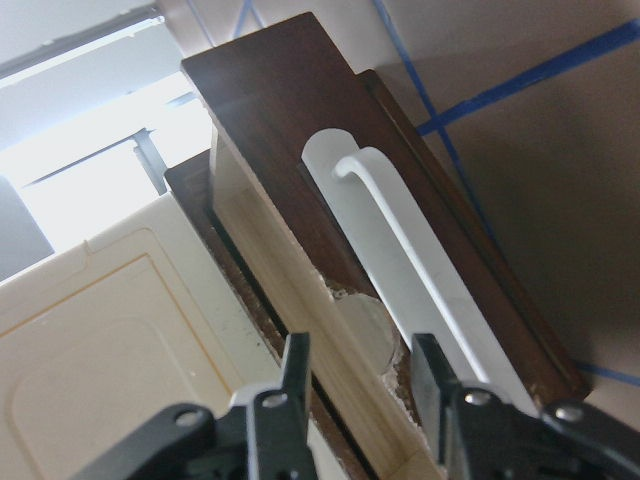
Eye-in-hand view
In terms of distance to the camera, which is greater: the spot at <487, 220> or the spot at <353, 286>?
The farther one is the spot at <487, 220>.

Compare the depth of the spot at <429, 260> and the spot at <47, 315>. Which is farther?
The spot at <47, 315> is the farther one.

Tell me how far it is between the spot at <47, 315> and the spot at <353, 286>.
Roughly 26 centimetres in a straight line.

